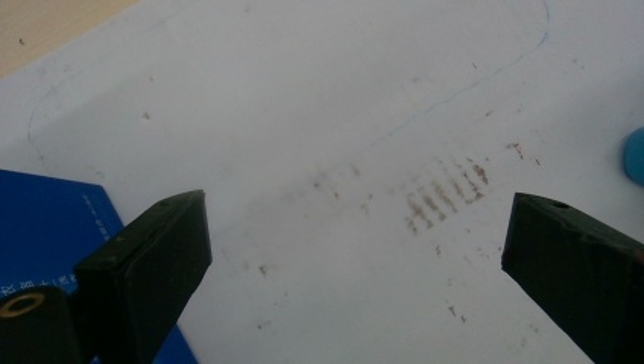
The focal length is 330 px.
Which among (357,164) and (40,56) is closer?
(357,164)

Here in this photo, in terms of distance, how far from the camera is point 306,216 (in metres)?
0.253

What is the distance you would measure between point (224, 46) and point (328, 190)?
0.481ft

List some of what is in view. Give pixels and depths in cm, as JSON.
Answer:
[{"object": "cardboard box", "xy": [46, 228], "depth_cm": 18.8}]

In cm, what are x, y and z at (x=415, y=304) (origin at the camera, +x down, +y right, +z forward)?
(9.0, 6.9, 24.4)

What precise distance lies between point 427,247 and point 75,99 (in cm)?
30.9

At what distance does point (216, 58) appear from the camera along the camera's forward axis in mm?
269

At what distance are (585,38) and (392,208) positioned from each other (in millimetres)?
202

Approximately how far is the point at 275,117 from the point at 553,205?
213 millimetres

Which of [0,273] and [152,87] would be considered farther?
[152,87]

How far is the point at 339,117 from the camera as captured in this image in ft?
0.851

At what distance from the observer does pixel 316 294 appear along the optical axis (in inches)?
9.76

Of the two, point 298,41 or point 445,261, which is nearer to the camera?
point 445,261

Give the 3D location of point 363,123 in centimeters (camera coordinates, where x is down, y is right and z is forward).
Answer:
(-4.6, 3.2, 25.8)

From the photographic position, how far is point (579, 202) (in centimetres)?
24.5

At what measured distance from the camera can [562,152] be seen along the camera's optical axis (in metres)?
0.249

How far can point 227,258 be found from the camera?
0.831 feet

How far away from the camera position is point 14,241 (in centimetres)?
16.6
